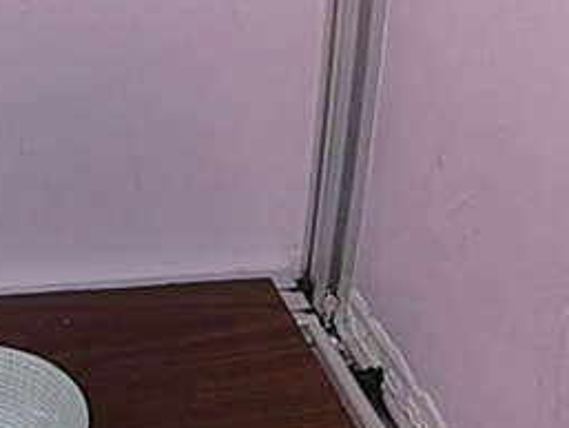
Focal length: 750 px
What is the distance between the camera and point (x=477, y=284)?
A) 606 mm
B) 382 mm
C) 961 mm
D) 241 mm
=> B)
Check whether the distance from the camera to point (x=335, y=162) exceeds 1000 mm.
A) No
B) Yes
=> A)
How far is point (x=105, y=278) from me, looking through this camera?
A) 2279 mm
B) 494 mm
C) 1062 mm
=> B)
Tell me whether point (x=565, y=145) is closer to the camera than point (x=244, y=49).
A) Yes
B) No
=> A)
